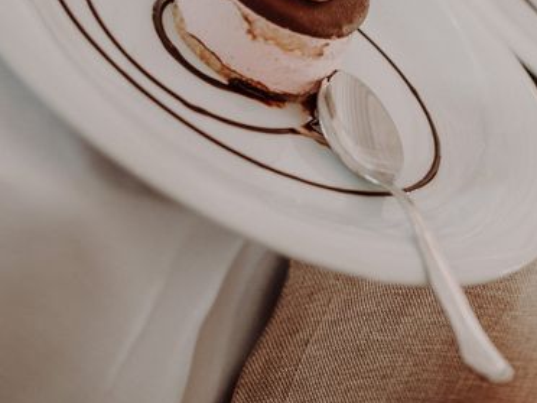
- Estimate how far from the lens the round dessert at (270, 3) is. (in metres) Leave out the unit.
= 0.471
